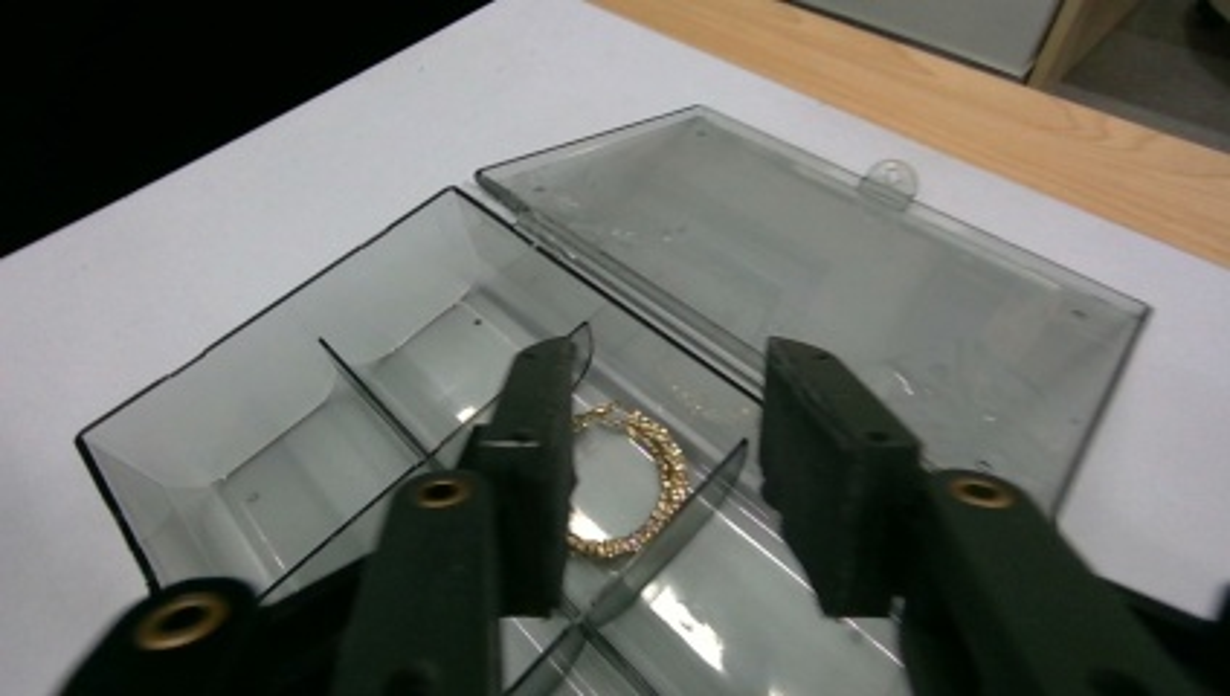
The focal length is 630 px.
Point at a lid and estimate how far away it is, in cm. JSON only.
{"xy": [749, 245], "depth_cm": 22.8}
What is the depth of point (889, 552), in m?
0.077
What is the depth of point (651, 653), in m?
0.151
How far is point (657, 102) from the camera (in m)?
0.289
